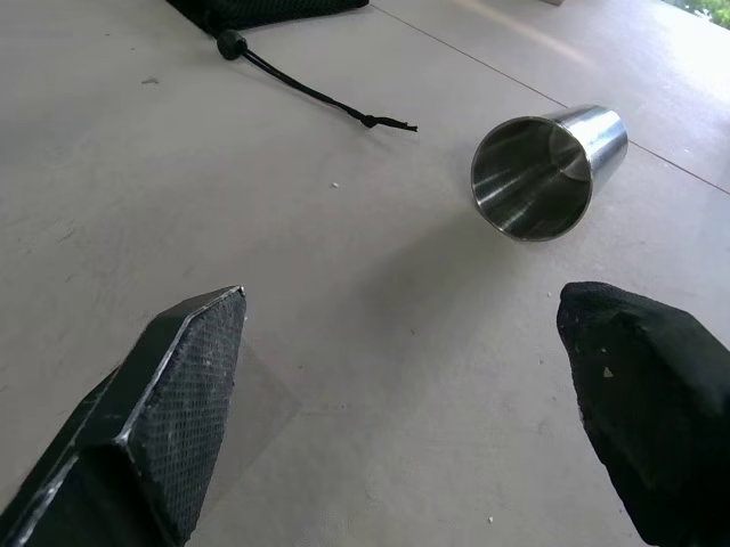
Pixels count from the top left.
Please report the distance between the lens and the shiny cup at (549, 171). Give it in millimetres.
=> Approximately 281 mm.
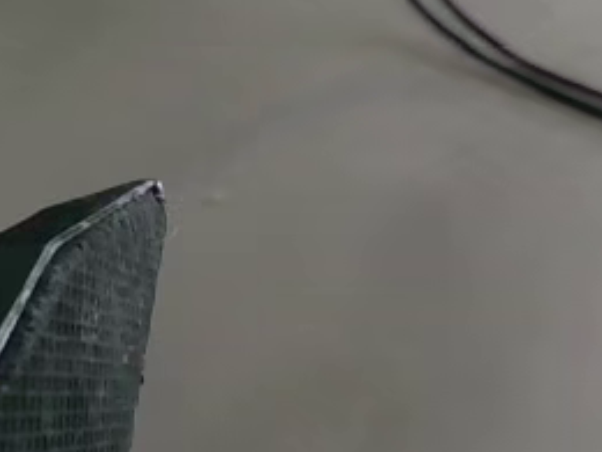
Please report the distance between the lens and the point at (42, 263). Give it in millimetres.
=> Approximately 75 mm.
